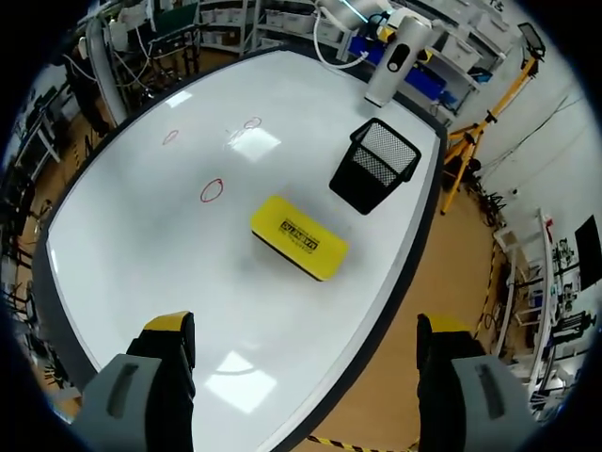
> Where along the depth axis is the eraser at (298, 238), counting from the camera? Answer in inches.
about 8.5 inches
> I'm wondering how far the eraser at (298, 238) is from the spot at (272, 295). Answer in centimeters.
about 7.1 centimeters
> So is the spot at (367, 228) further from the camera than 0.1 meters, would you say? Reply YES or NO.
YES
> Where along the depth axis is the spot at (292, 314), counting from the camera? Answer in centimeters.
about 21.0 centimeters
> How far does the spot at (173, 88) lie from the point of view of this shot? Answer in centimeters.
about 31.5 centimeters
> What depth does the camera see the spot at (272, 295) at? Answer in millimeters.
about 214 millimeters
